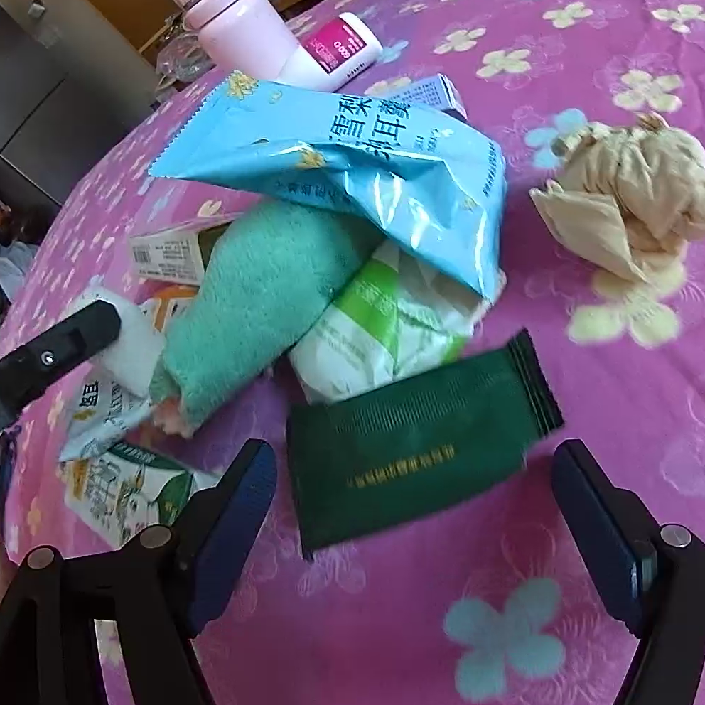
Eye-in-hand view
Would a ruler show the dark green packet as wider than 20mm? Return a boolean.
true
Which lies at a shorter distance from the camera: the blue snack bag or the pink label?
blue snack bag
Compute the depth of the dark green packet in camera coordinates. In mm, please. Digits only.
114
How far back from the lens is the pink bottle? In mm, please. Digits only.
270
